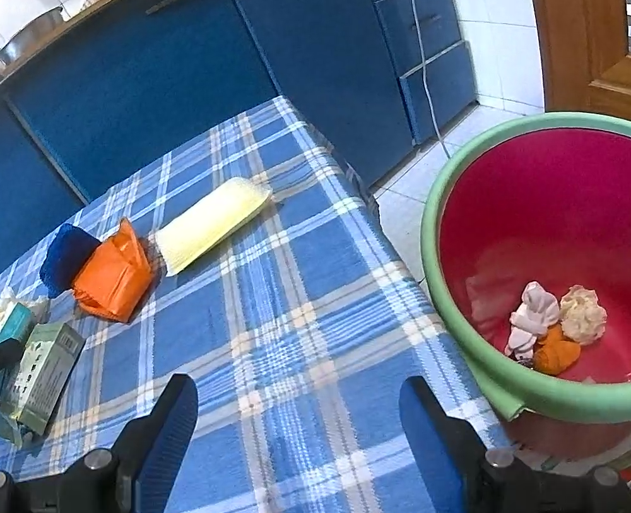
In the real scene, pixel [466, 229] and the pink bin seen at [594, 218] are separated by 14.9 cm, point to point.
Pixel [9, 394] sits 21.1 cm from the camera.
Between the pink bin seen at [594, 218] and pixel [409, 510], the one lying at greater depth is the pink bin seen at [594, 218].
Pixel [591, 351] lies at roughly 34.7 cm from the camera.
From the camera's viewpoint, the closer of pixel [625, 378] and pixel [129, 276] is pixel [129, 276].
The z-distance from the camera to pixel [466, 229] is 30.1 cm.
